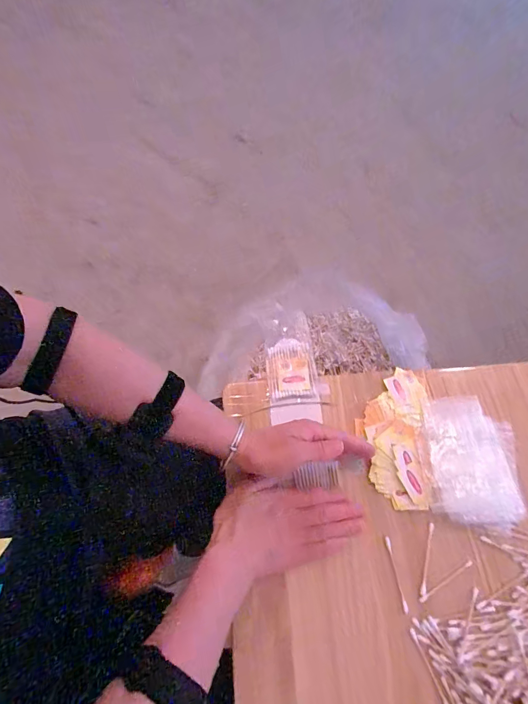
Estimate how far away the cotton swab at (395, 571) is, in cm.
39.4
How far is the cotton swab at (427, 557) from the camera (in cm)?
39.8
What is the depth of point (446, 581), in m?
0.389
